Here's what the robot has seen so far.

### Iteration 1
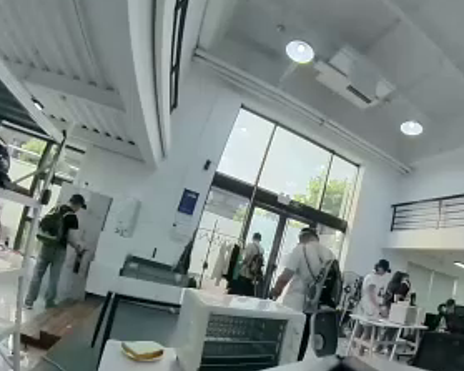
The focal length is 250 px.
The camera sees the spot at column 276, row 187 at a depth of 5.6m.

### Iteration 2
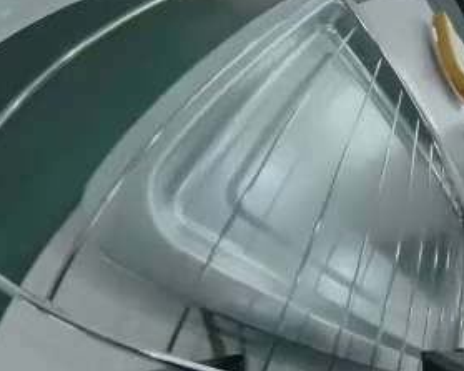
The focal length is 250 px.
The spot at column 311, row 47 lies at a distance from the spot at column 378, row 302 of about 0.2m.
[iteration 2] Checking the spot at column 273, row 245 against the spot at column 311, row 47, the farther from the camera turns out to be the spot at column 311, row 47.
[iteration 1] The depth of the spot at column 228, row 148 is 5.6m.
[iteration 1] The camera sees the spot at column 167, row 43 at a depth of 2.4m.
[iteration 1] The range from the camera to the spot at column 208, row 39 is 5.1m.
